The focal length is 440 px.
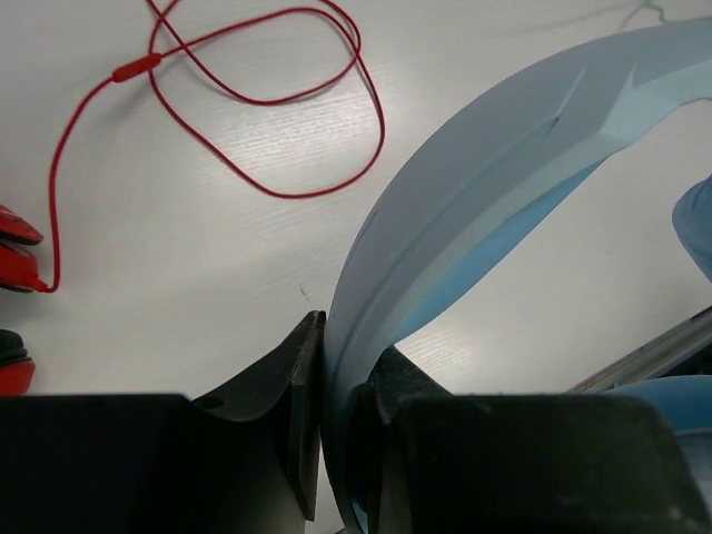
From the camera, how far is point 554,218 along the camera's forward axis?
0.43 metres

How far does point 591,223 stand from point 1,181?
19.63 inches

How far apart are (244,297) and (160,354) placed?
0.233 ft

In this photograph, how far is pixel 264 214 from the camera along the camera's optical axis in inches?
13.23

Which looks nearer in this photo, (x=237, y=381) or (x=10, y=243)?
(x=237, y=381)

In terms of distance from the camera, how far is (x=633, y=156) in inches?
18.27

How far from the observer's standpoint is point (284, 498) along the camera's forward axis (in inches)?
2.73

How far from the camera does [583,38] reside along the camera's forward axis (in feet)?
1.45

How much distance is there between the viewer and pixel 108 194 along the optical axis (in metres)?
0.30

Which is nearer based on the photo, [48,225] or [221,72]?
[48,225]

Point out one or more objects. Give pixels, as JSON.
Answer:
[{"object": "red cable", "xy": [268, 100]}]

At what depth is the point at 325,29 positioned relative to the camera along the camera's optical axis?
352 mm

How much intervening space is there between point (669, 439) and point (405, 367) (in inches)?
2.52

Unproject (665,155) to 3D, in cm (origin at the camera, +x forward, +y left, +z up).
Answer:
(48.0, -34.2, 13.2)

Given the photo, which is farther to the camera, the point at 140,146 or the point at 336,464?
the point at 140,146

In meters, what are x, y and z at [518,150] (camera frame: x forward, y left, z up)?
(0.077, -0.028, 0.022)

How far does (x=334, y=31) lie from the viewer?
1.163 feet

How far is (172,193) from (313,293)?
0.13m
